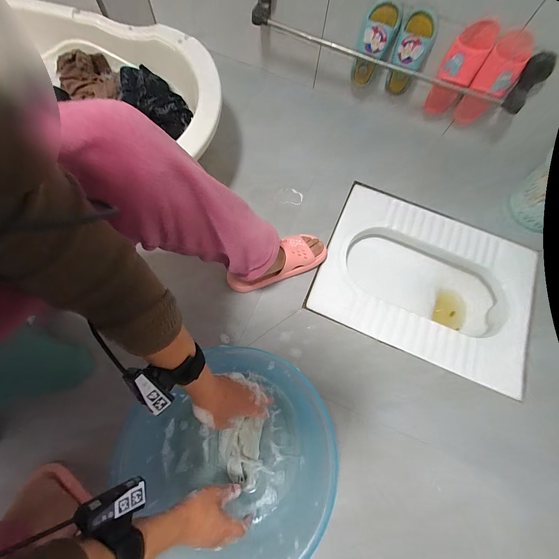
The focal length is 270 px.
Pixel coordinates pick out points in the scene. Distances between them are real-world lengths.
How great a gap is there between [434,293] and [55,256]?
93.1 centimetres

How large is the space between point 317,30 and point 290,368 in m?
0.823

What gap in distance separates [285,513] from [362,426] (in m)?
0.228

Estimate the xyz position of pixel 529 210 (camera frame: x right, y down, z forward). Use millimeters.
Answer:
(692, -190, 754)

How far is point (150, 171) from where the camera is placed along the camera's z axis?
0.296 meters

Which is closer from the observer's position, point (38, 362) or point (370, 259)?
point (38, 362)

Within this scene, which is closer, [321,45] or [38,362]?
[38,362]

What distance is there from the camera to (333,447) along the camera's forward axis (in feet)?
1.633

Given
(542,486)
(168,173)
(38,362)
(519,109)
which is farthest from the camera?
(519,109)

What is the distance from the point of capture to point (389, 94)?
0.832 meters

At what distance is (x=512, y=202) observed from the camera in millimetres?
780

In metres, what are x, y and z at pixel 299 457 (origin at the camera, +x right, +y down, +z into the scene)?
(0.041, 0.370, 0.567)

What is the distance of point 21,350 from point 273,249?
52.5 centimetres

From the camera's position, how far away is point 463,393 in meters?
0.639

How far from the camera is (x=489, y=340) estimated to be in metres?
0.707

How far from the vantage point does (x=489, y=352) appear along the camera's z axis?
2.274 ft

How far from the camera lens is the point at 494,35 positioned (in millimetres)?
619

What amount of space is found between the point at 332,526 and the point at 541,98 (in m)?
1.114

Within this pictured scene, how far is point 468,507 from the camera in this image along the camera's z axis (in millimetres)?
560

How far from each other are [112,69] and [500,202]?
46.77 inches

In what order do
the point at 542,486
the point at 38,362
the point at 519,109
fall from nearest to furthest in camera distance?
the point at 38,362, the point at 542,486, the point at 519,109

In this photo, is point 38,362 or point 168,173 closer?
point 168,173

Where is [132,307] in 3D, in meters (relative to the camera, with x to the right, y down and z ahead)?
(-0.152, 0.029, 0.282)
